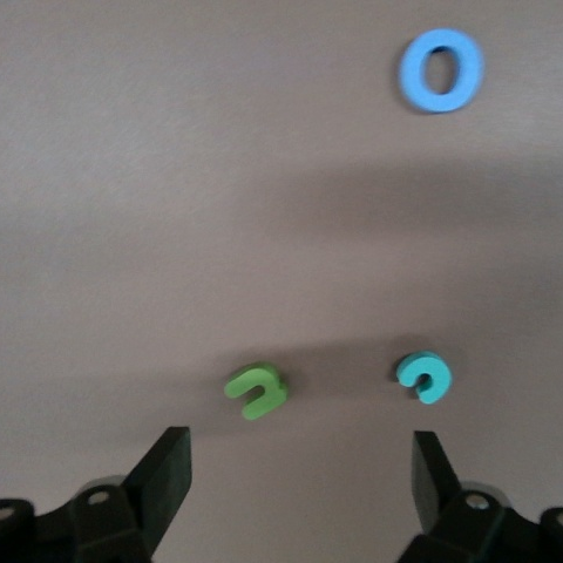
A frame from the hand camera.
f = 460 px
<question>I'm curious how wide the teal letter at column 426, row 379 is.</question>
<answer>27 mm</answer>
<question>What's the range from the camera to the green letter at column 273, row 395?</question>
<answer>219 mm</answer>
<question>Camera-to-teal letter at column 426, row 379 range?</question>
<answer>232 mm</answer>
